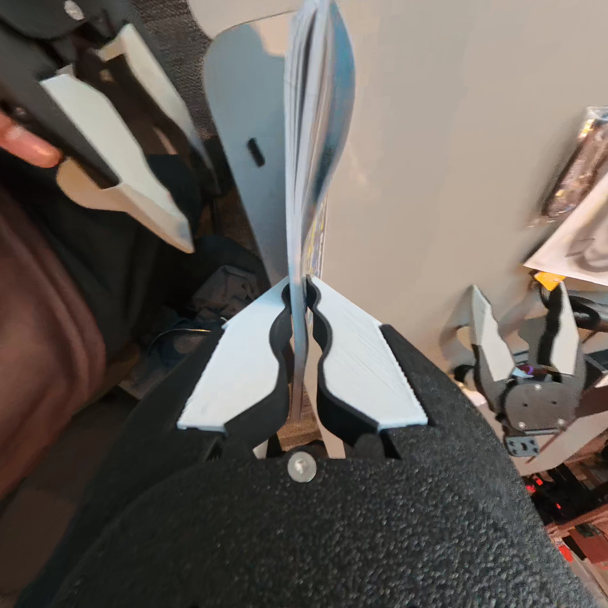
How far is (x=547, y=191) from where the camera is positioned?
0.728 ft

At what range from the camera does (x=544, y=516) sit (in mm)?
2834

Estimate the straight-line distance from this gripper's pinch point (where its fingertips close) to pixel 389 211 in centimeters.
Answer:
11.2

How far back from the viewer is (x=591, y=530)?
89.94 inches

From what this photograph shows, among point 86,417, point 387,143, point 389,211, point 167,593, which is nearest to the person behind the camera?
point 167,593

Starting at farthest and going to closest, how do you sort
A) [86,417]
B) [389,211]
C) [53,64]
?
[86,417] > [389,211] > [53,64]

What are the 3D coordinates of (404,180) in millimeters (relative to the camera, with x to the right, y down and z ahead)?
(78, -96, 198)

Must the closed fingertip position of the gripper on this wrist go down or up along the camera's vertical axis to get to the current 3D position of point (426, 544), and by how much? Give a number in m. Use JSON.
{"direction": "down", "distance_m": 0.054}

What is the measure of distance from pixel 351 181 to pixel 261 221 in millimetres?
75

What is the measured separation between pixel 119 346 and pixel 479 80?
379 mm

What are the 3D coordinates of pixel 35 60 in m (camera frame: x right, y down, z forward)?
(-0.103, -0.093, 0.098)

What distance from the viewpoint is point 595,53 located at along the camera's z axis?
0.166 m

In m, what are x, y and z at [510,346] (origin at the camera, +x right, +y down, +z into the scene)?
(0.297, 0.062, 0.368)

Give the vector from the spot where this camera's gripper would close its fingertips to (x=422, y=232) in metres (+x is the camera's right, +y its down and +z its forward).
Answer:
(0.107, -0.050, 0.077)

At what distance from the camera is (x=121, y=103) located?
0.512 ft

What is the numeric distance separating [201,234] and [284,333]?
0.862 m

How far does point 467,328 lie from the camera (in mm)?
298

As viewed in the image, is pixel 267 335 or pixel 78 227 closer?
pixel 267 335

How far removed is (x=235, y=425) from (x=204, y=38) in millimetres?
949

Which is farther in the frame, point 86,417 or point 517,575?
point 86,417

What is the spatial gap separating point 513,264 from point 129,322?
0.411 meters

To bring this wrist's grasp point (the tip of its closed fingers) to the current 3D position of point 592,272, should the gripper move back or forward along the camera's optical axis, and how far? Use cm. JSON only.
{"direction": "forward", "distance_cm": 11.8}

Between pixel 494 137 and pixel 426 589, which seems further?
pixel 494 137

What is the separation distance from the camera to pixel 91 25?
0.119m

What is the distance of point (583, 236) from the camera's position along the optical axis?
0.245 meters

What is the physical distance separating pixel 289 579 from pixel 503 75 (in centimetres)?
26.4

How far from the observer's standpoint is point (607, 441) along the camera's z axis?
2248 millimetres
